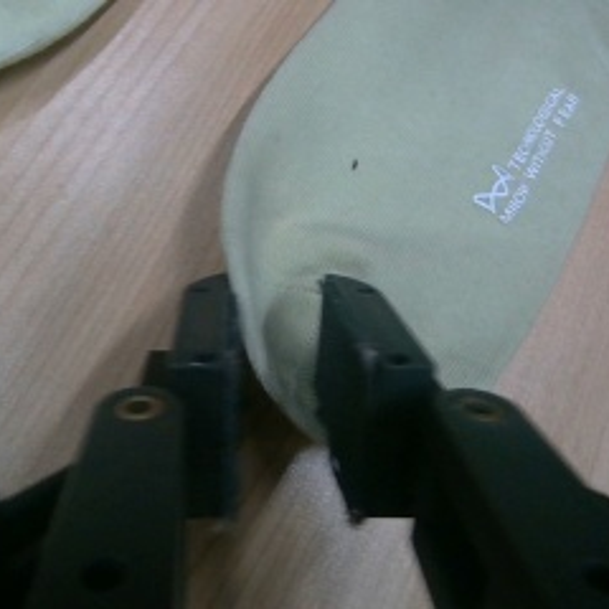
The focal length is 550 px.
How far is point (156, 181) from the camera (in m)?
0.119
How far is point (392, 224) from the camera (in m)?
0.106
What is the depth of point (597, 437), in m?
0.117
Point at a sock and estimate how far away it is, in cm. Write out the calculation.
Location: (430, 133)
Opposite edges: (282, 66), (569, 247)
Size in the image = √((569 - 282)² + (247 - 66)²) = 339 px
Physical size ≈ 7.8 cm
Distance from the camera = focal length × physical size / size in the image = 550 × 7.8 / 339 = 12.7 cm
